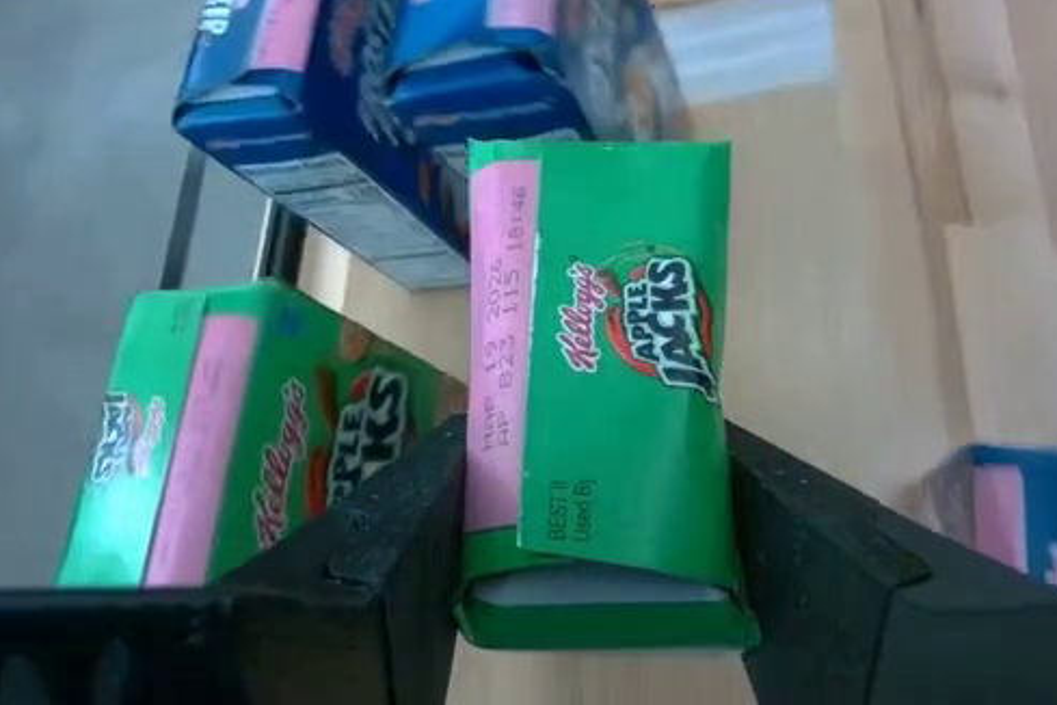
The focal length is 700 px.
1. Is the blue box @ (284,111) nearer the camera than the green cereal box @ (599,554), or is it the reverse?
green cereal box
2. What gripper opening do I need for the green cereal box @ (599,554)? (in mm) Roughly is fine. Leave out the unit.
32
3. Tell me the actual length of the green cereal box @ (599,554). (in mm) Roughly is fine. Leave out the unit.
70
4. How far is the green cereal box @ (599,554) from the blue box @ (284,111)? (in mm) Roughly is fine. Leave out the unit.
131
